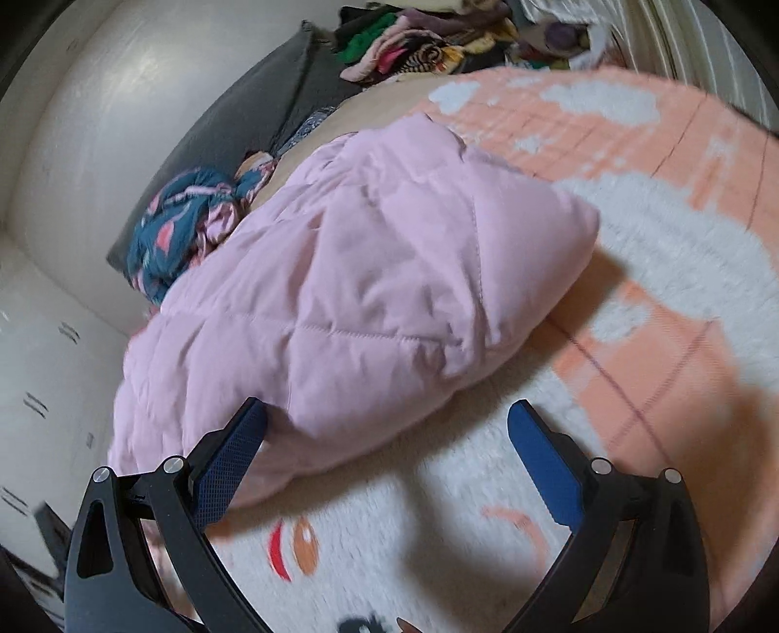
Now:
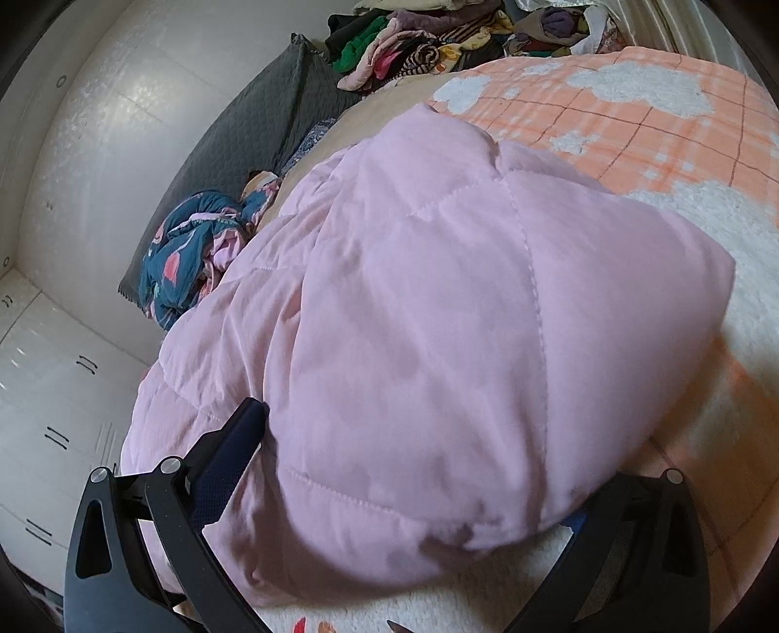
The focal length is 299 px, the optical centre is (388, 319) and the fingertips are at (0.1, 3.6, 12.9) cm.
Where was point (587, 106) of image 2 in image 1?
[552, 116]
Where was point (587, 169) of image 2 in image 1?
[539, 163]
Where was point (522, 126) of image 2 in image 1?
[496, 129]
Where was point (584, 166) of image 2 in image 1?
[537, 161]
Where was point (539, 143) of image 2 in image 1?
[506, 143]
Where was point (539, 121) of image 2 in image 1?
[510, 126]
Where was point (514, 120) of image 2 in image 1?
[491, 124]
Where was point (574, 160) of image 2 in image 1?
[529, 157]
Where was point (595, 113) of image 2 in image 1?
[557, 121]
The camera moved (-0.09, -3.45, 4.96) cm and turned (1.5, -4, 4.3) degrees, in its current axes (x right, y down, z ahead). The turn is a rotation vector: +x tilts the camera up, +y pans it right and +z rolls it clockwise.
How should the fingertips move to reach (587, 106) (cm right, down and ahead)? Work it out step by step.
In image 1: (552, 116)
Lens distortion: too large to triangulate
Depth ≈ 15.5 cm
Right of the camera ≈ 16.3 cm
Down from the camera ≈ -17.4 cm
From the fingertips = (right, down, depth) - fingertips = (16.3, -17.4, 15.5) - (0.1, 3.6, 12.9) = (16.2, -21.0, 2.6) cm
If I closed now, would that point be between the fingertips? no
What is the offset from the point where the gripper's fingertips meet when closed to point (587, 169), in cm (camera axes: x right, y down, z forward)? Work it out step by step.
In image 1: (539, 163)
Lens distortion: too large to triangulate
Depth ≈ 13.6 cm
Right of the camera ≈ 12.3 cm
Down from the camera ≈ -9.2 cm
From the fingertips = (right, down, depth) - fingertips = (12.3, -9.2, 13.6) - (0.1, 3.6, 12.9) = (12.2, -12.8, 0.7) cm
If I closed now, would that point be between the fingertips? no
